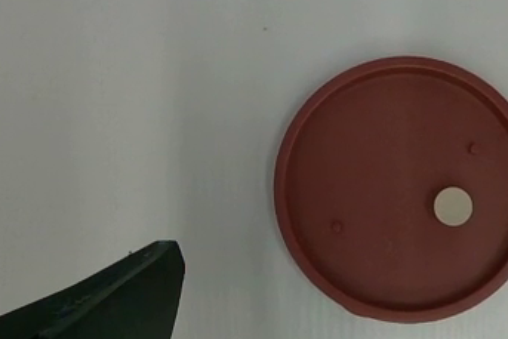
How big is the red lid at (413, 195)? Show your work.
Real span ~ 14.4 cm
Opposite edges: (313, 95), (501, 283)
Span in the image = sqrt((501 - 313)**2 + (283 - 95)**2) = 266 px
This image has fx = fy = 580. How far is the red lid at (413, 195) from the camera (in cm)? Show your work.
Depth = focal length * real span / span in the image = 580 * 14.4 / 266 = 31.4 cm
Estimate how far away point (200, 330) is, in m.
0.315
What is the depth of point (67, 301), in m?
0.102
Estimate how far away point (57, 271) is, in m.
0.316
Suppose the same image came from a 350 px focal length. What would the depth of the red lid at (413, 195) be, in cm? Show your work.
Depth = focal length * real span / span in the image = 350 * 14.4 / 266 = 18.9 cm
